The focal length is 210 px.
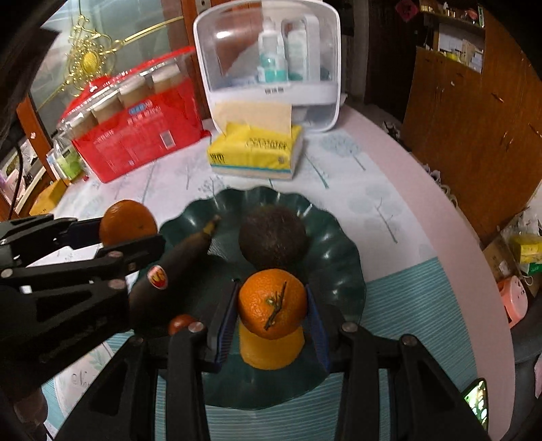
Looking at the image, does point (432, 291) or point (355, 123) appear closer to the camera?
point (432, 291)

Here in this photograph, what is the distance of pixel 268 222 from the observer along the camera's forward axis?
18.0 cm

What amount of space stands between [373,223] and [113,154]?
0.493 m

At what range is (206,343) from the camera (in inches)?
2.83

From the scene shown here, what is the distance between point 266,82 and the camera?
0.288 m

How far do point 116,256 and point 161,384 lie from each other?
0.528 feet

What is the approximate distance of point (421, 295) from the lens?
0.177 metres

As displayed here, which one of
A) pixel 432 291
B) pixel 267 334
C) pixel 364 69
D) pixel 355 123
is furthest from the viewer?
pixel 364 69

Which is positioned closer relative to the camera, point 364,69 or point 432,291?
point 432,291

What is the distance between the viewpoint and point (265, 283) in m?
0.106

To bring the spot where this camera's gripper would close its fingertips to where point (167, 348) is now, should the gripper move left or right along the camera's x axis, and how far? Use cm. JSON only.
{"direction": "left", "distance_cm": 4.3}

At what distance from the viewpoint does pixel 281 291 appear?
102 mm

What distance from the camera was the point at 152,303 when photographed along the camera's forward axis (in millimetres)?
165

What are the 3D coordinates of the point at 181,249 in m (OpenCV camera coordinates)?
(-0.091, 0.016, 0.196)

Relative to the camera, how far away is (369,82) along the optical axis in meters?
2.090

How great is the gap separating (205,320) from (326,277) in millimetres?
135

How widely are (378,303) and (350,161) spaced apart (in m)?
0.237

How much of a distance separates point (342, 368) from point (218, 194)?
0.763ft

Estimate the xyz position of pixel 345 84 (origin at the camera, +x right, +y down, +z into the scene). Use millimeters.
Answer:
(1033, -2091, 2223)

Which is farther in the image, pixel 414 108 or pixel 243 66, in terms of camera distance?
pixel 414 108

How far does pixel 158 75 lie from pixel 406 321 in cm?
52.0

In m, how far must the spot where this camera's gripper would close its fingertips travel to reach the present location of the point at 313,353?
0.072

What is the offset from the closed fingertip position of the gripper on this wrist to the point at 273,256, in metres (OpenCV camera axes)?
(0.001, -0.017, 0.047)

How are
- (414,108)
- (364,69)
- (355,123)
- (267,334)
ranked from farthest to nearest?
1. (364,69)
2. (414,108)
3. (355,123)
4. (267,334)

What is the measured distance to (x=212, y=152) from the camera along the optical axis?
287 mm

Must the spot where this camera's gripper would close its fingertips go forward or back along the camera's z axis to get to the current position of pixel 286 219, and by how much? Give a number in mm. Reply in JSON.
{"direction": "forward", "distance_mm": 53}

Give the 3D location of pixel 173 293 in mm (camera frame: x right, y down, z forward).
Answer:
(-99, 61, 186)
